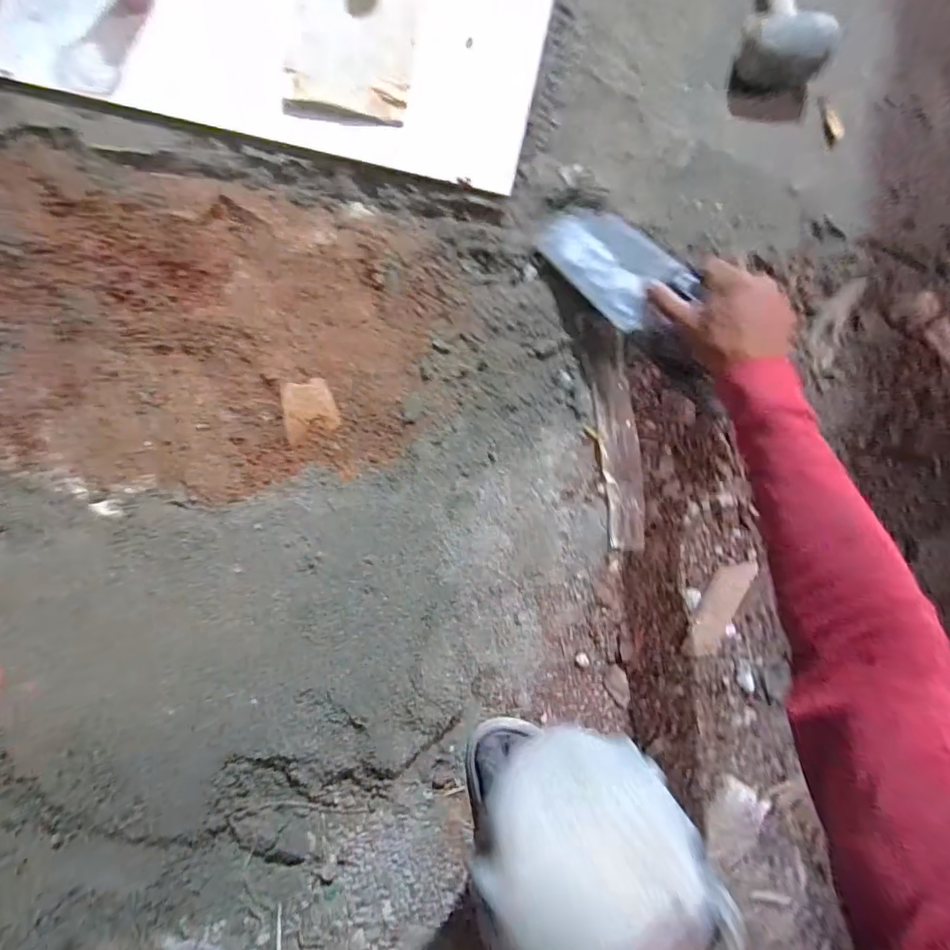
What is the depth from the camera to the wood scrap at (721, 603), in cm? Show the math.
Edge pixels: (742, 562), (693, 657)
Real size parallel to the image plane ≈ 12.8 cm
Size in pixels = √((742 - 693)² + (657 - 562)²) = 107 px
Focal length ≈ 520 px
Distance = focal length × real size / size in pixels = 520 × 12.8 / 107 = 62.2 cm
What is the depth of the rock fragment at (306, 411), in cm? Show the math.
Edge pixels: (286, 381), (302, 444)
Real size parallel to the image plane ≈ 7.5 cm
Size in pixels = √((302 - 286)² + (444 - 381)²) = 65 px
Distance = focal length × real size / size in pixels = 520 × 7.5 / 65 = 60.0 cm
